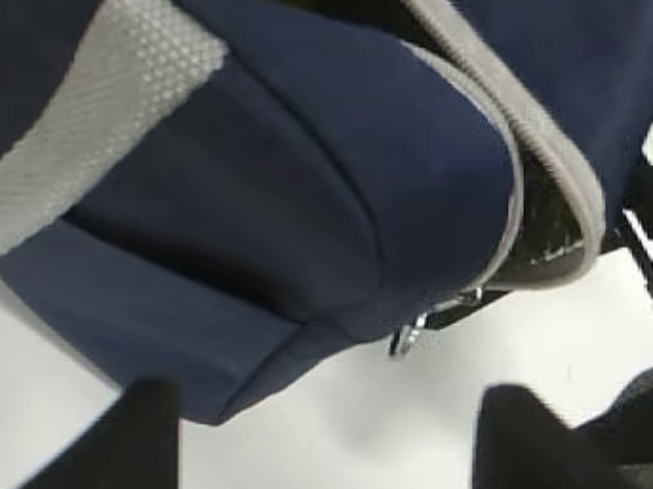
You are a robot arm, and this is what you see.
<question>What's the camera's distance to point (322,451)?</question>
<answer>36.7 cm</answer>
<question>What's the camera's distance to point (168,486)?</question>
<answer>12.3 cm</answer>
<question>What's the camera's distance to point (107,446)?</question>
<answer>10.6 cm</answer>
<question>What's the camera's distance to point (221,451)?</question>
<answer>35.5 cm</answer>
